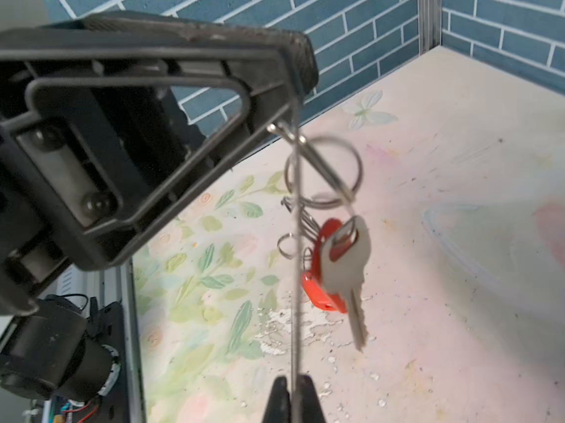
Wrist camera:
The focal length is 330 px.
(1) Compare the depth of the point at (x=105, y=297) and the point at (x=394, y=392). Which is farther?
Solution: The point at (x=105, y=297) is farther.
(2) Compare the depth of the point at (x=425, y=310) and the point at (x=143, y=315). Which is farther?
Solution: The point at (x=143, y=315) is farther.
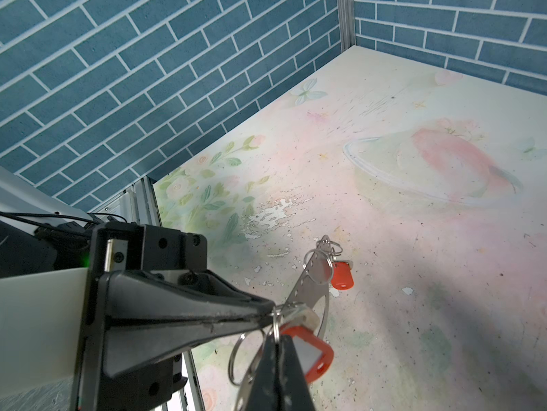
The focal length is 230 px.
(3) Compare the depth of the point at (x=274, y=282) and the point at (x=309, y=173). Which is farther?
Solution: The point at (x=309, y=173) is farther.
(4) Compare the depth of the point at (x=78, y=386) and the point at (x=135, y=59). Which is farther?
Solution: The point at (x=135, y=59) is farther.
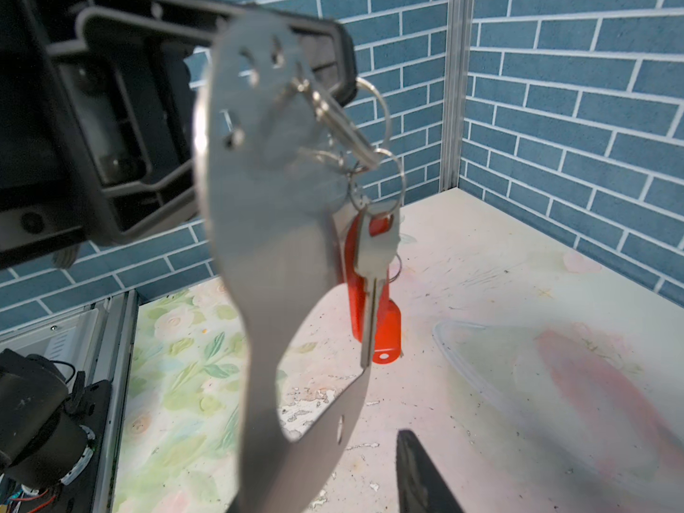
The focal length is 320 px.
(5) Compare the depth of the point at (x=439, y=272) and the point at (x=346, y=476). Which is farther?
Solution: The point at (x=439, y=272) is farther.
(6) Compare the depth of the point at (x=110, y=498) and the point at (x=542, y=63). Which is farther?
Solution: The point at (x=542, y=63) is farther.
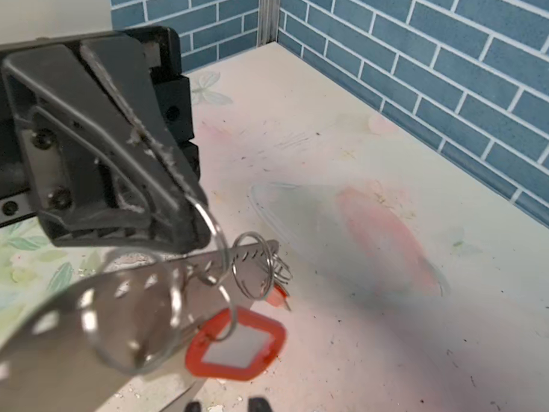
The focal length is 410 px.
(7) Compare the depth of the point at (x=168, y=41) and the point at (x=333, y=365). Which is farther?
Solution: The point at (x=333, y=365) is farther.
(8) Compare the depth of the point at (x=356, y=154) and the point at (x=12, y=25). Which is farther?
Solution: The point at (x=356, y=154) is farther.
